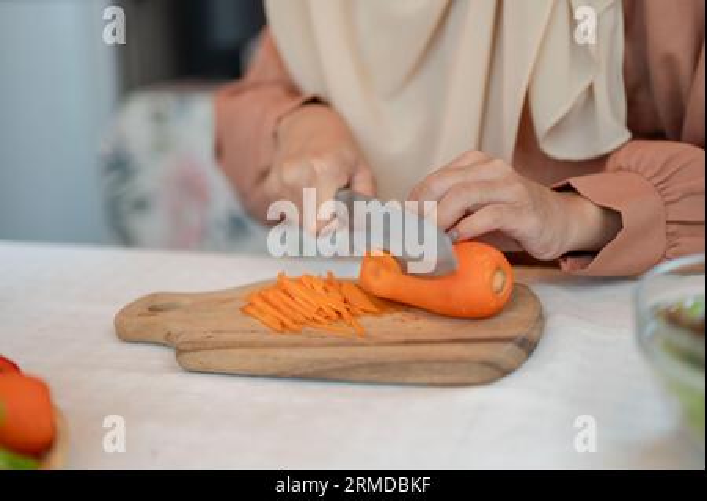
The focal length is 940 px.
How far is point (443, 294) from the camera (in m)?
0.69
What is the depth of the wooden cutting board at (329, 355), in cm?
65.9
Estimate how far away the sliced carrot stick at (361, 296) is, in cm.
72.5
